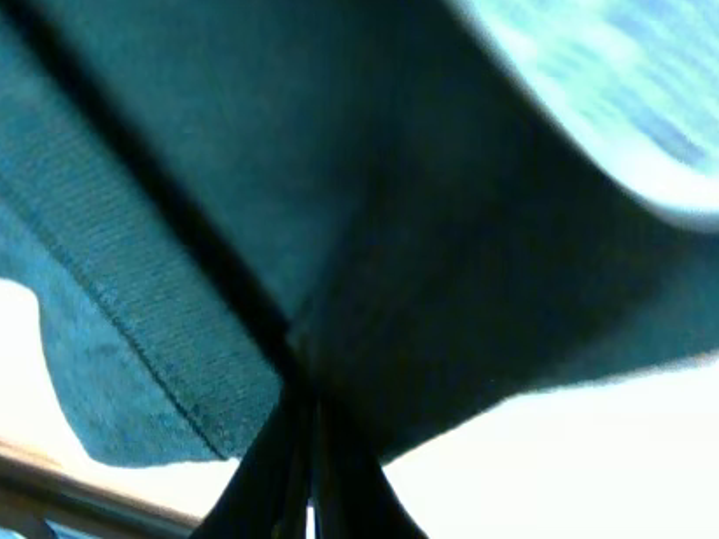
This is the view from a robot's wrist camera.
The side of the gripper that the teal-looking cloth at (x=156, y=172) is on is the left.
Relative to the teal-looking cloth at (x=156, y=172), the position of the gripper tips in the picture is lower.
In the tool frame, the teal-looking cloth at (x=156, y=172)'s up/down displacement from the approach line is 2.9 centimetres up.
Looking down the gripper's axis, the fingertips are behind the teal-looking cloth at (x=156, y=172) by 4.5 centimetres.
